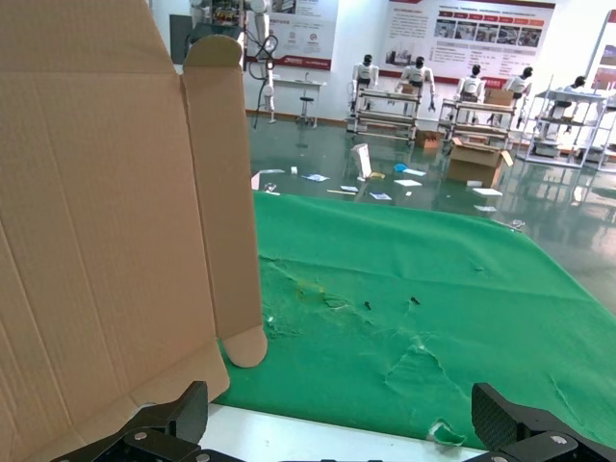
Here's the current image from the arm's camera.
1. Estimate depth: the surface at 77,243. [centimetres] Return JSON.
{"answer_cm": 22.8}
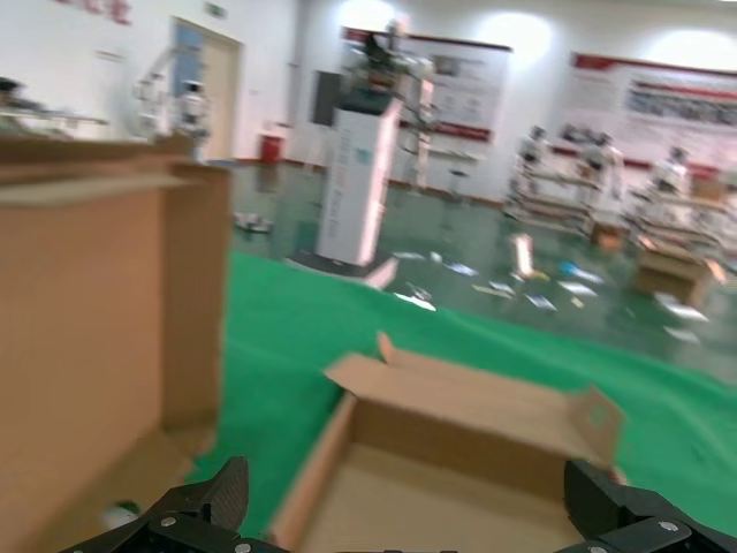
2. Estimate depth: the surface at 273,474. [centimetres] Return JSON.
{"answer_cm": 38.4}
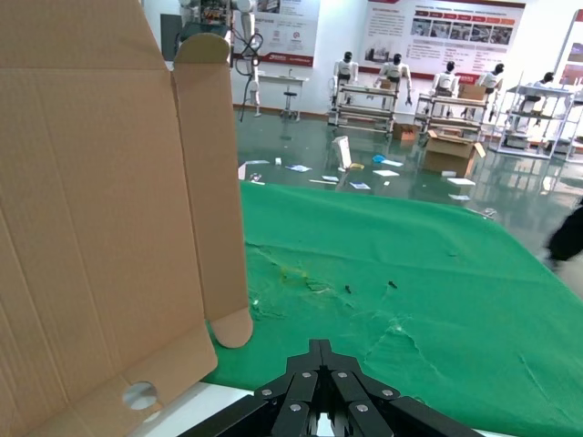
3. Estimate depth: the wrinkled green cloth at 409,291. [centimetres] Return JSON.
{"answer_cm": 48.4}
